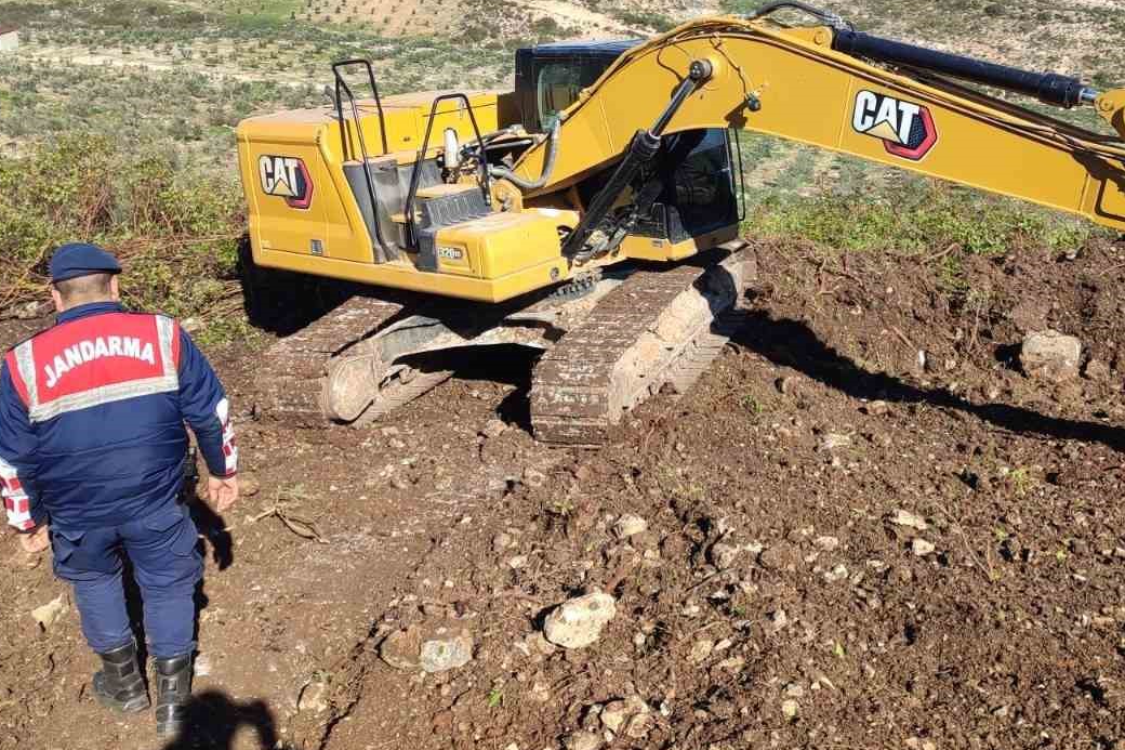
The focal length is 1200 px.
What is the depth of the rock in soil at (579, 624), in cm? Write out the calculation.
Edge pixels: (544, 638), (616, 602)
Physical span ≈ 38.5 cm
Span in the image = √((616 − 544)² + (638 − 602)²) = 80 px
Depth = focal length × physical span / span in the image = 1200 × 38.5 / 80 = 577.5 cm
